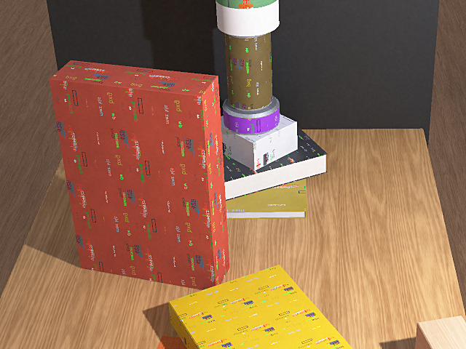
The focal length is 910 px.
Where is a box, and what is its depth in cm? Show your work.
Pixel: (144, 171)
Opposite edges: (66, 179), (222, 169)
Span in the image = √((222 - 66)² + (179 - 169)²) = 156 px
Physical span ≈ 20.3 cm
Depth = focal length · physical span / span in the image = 910 · 20.3 / 156 = 118.4 cm
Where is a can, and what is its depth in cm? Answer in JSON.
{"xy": [251, 118], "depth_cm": 131.6}
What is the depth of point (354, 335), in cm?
109.7
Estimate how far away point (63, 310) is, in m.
1.163
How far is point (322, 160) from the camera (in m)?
1.379
